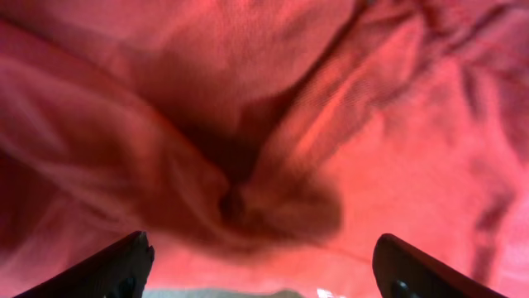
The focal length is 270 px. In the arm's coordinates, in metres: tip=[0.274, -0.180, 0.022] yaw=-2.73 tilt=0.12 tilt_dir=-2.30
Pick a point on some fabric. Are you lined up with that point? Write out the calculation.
Fabric: at (269, 131)
Where the gripper would land: (255, 201)
Offset right in the image ~ 0.006 m
Offset up in the image ~ 0.033 m
Image right, in the arm's axes = (cos(yaw), sin(yaw)) = (cos(-2.73), sin(-2.73)) = (-0.916, -0.400)
Image up, in the arm's axes = (-sin(yaw), cos(yaw)) = (0.400, -0.916)
Move = offset right * image right + offset up * image up = 0.006 * (-0.916, -0.400) + 0.033 * (0.400, -0.916) = (0.008, -0.033) m
Goal = tip + move = (0.274, -0.180) + (0.008, -0.033) = (0.282, -0.213) m
Distance to move = sqrt(0.008**2 + (-0.033)**2) = 0.034 m
Lined up (within 0.02 m)? 0.034 >= 0.02, so no
